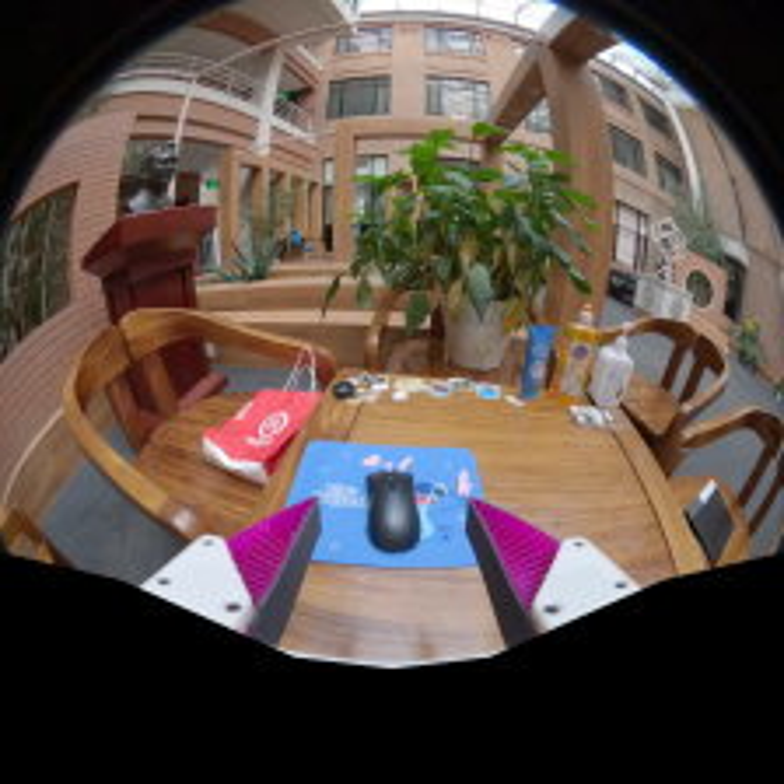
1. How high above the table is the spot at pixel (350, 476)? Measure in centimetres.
0.0cm.
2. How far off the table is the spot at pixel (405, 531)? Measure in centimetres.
3.1cm.
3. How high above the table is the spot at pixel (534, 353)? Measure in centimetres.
10.0cm.
